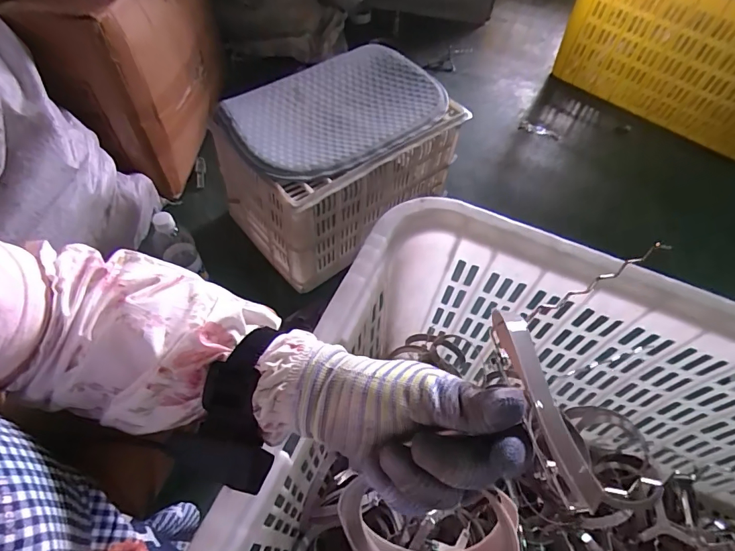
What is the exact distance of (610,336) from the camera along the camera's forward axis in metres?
0.601

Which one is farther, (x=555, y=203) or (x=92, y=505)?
(x=555, y=203)

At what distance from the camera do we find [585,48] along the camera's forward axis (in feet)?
4.887

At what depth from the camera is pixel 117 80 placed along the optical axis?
831 millimetres

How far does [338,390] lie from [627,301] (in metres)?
0.434

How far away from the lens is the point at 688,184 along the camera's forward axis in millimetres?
1375

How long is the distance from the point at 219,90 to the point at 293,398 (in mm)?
1084

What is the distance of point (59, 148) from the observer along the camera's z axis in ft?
2.290

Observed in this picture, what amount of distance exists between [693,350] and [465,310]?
0.302 m

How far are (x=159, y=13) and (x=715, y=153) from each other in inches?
63.44

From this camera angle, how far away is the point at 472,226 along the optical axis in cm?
56.3

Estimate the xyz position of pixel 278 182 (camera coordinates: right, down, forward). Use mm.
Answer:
(-164, -172, 783)

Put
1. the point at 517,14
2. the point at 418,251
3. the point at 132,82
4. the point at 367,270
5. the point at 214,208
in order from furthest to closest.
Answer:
the point at 517,14, the point at 214,208, the point at 132,82, the point at 418,251, the point at 367,270

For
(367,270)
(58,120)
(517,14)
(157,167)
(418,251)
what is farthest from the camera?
(517,14)

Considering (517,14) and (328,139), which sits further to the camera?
(517,14)

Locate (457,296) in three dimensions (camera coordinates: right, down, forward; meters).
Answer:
(0.142, 0.033, 0.670)

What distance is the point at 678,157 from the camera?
1.325 metres

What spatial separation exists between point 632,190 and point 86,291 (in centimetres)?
157.6

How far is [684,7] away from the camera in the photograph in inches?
47.69

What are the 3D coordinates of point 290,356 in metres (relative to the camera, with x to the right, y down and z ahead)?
(-0.053, 0.056, 0.294)

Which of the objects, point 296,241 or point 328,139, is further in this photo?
point 328,139

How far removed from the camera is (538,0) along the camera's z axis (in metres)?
2.085

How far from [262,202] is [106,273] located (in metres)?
0.588
